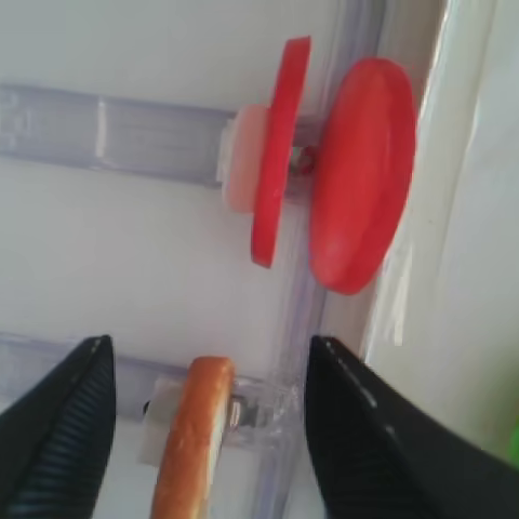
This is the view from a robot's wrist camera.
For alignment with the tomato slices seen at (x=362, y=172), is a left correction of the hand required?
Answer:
no
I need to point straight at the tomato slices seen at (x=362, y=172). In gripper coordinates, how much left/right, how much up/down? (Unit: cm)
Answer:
4.7 cm to the right, 2.9 cm up
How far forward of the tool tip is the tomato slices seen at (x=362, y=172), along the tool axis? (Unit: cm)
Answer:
5.4 cm
